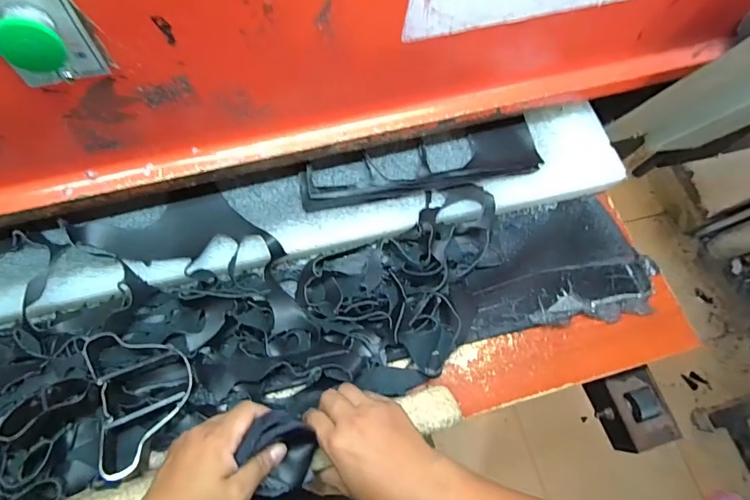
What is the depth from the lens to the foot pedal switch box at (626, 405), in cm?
51.9
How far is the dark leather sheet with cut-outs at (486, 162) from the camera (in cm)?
52.1
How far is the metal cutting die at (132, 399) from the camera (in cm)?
42.2
